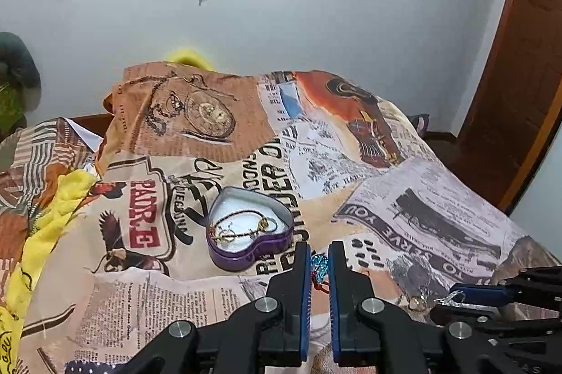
What depth does the camera see the open purple heart-shaped tin at (250, 233) at (cm)? No need to be exact. Answer in JSON.

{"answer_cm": 29}

What depth does the camera see the wooden door at (539, 45) at (cm)? No need to be exact. Answer in JSON.

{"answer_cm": 131}

Set the gripper width for the open purple heart-shaped tin at (250, 233): how wide is it (cm)? No need to be exact. Answer in JSON.

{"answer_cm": 10}

Compute the norm of the vector from the wooden door at (539, 45) to the open purple heart-shaped tin at (250, 233). [cm] No need to be exact. Answer in JSON.

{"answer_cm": 209}

